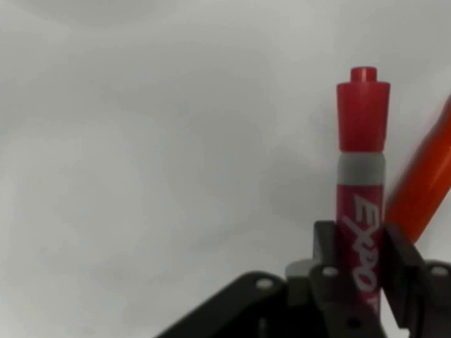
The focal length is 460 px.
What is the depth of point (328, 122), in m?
0.240
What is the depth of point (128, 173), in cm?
23.3
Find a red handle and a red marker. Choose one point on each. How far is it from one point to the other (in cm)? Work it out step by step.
Red handle: pixel (441, 161), depth: about 23.8 cm
Red marker: pixel (362, 95), depth: about 15.5 cm
Difference in the image plane: about 5.9 cm
Depth difference = 23.8 - 15.5 = 8.3 cm
Total distance = sqrt(difference in the image plane^2 + depth difference^2) = sqrt(5.9^2 + 8.3^2) = 10.2 cm
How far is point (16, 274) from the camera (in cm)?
24.1
